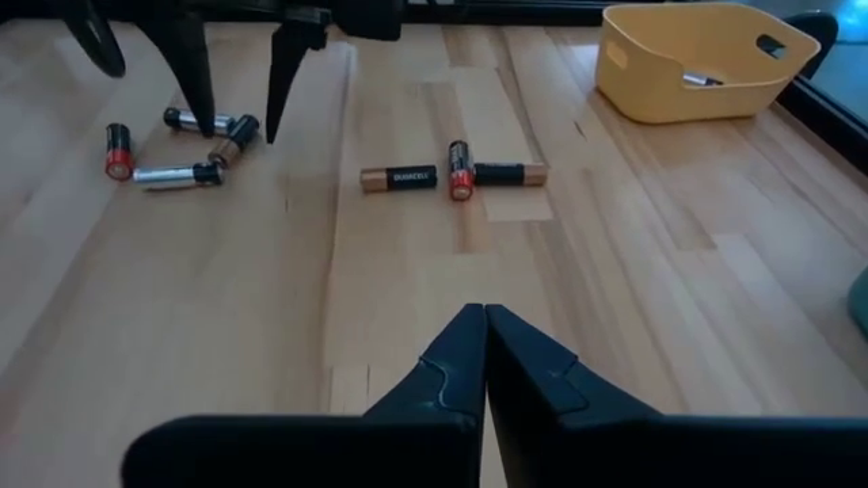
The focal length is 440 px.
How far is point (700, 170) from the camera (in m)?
0.320
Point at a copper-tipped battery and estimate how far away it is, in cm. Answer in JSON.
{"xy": [411, 176], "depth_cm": 28.1}
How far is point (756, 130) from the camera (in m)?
0.363
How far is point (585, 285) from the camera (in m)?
0.242
